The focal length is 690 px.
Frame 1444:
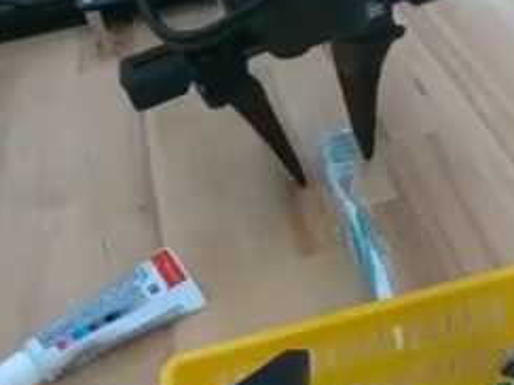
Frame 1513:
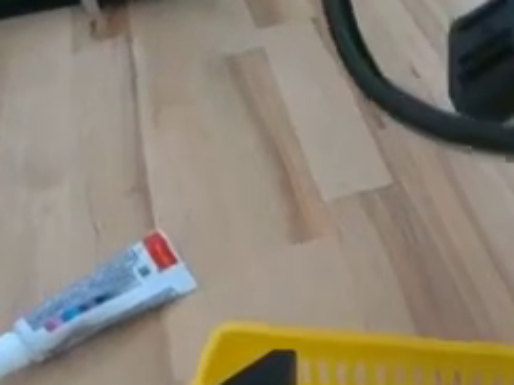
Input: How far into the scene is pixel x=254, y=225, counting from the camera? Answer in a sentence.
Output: From where the picture was taken, pixel x=254, y=225 is about 37.7 cm away.
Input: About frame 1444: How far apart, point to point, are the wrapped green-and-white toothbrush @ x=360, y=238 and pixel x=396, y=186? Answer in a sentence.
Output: The vector from the wrapped green-and-white toothbrush @ x=360, y=238 to pixel x=396, y=186 has a length of 4.8 cm.
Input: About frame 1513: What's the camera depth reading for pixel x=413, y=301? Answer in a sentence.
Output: Measured from the camera, pixel x=413, y=301 is 31.8 cm away.
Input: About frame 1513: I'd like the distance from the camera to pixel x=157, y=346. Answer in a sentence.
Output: Pixel x=157, y=346 appears at a camera distance of 32.8 cm.
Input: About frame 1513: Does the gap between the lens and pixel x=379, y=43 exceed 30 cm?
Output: Yes
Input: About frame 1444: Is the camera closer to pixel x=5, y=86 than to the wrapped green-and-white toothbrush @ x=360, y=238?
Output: No
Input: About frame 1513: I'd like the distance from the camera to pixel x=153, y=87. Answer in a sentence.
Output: The range from the camera to pixel x=153, y=87 is 49.9 cm.
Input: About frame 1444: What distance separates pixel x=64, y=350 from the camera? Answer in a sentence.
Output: In camera coordinates, pixel x=64, y=350 has a depth of 32.2 cm.
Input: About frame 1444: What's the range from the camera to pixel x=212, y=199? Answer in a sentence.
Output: The estimated depth of pixel x=212, y=199 from the camera is 41.3 cm.
